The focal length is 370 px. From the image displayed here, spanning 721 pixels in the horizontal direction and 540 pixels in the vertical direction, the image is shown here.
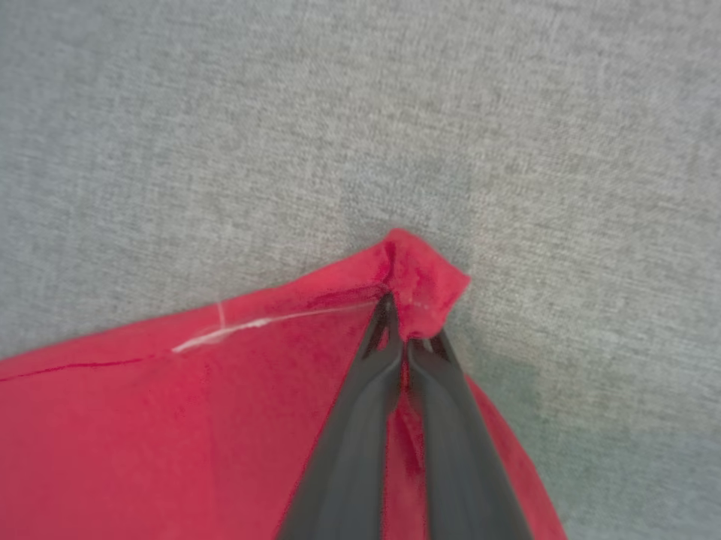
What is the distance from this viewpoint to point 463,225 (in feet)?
0.30

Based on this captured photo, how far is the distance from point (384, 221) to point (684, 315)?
8.0 centimetres

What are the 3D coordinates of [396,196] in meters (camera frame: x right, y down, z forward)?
(0.009, -0.019, 0.094)

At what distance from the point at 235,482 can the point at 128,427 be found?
0.04m

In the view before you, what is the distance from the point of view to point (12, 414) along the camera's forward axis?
11.8cm

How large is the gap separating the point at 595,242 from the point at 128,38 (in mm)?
137

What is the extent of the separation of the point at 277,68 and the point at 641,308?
11.2 cm

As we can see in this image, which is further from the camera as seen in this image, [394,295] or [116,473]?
[116,473]

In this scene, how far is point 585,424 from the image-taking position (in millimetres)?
91

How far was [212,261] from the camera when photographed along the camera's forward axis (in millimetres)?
104

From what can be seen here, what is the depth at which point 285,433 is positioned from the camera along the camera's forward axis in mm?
102

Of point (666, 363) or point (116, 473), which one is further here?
point (116, 473)

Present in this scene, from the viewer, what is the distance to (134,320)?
111mm

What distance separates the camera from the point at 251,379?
102 millimetres

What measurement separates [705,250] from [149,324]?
0.15 m

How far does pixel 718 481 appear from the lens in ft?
0.29

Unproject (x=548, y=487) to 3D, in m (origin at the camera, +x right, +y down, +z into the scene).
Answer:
(0.051, 0.059, 0.095)

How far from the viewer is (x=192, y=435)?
0.11 metres

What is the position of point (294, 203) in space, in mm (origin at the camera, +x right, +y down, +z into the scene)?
(-17, -18, 99)

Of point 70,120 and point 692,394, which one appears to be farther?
point 70,120

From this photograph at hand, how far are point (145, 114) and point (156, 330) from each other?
0.197 ft
